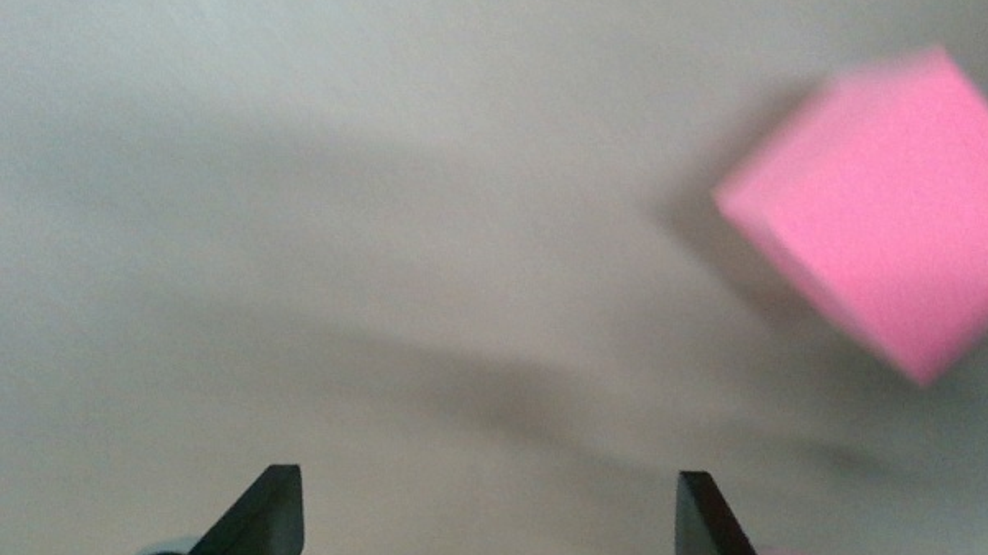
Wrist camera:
TCP correction for the pink block	right by 11 cm, up by 8 cm
